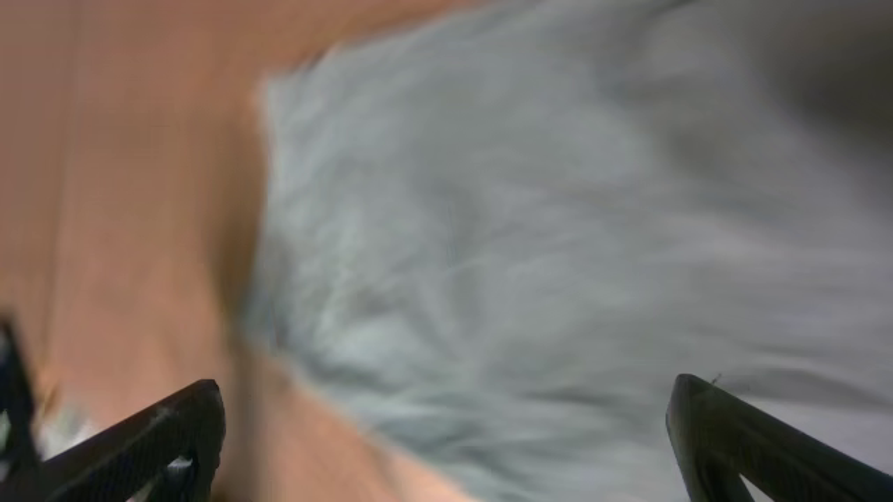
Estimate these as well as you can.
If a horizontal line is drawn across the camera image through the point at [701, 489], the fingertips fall above it.
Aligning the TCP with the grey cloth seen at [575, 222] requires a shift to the right.
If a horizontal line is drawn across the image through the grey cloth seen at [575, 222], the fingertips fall below it.
